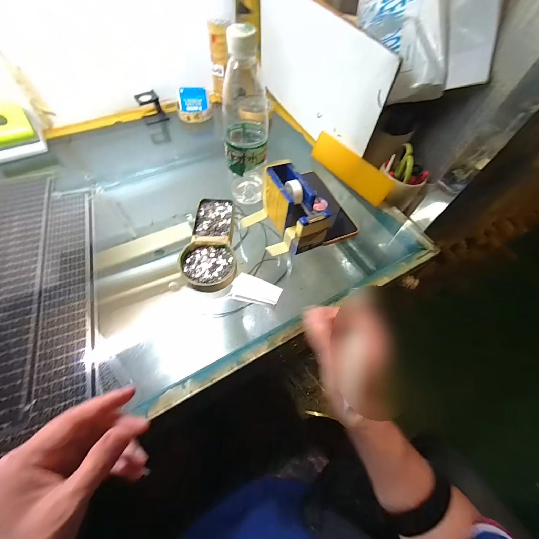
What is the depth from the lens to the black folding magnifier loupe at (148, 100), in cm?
53.8
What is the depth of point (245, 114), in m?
0.321
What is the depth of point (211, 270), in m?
0.345
